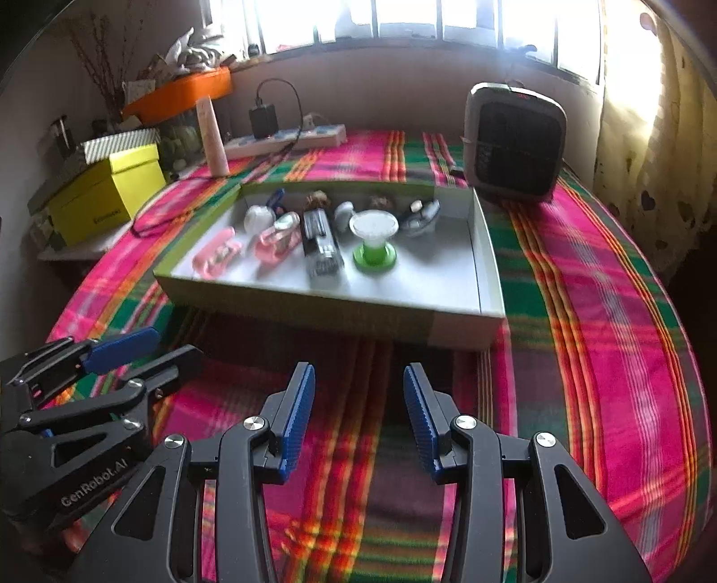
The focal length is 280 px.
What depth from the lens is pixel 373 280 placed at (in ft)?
0.647

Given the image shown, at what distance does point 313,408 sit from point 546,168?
317 mm

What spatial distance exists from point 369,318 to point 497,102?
256 mm

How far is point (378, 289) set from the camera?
0.192 m

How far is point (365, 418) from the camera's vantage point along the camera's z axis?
134 millimetres

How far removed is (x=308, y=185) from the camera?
0.251m

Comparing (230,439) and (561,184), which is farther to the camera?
(561,184)

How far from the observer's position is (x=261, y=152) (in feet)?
1.444

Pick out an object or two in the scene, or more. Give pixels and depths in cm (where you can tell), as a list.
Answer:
- orange container (179,91)
- small grey heater (515,139): 21.7 cm
- plaid cloth (604,337)

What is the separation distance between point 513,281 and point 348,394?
0.491 ft

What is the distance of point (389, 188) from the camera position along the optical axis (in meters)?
0.238

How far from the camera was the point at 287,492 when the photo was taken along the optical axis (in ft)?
0.357

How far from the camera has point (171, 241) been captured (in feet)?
0.890

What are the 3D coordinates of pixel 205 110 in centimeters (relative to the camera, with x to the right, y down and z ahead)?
(-23.5, -29.5, 30.3)

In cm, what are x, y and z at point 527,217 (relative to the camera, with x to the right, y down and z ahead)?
(18.5, -9.0, 24.8)

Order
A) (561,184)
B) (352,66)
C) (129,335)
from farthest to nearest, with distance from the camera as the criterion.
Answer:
(352,66), (561,184), (129,335)

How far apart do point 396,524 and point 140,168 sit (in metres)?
0.601

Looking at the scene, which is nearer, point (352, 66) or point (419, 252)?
point (419, 252)
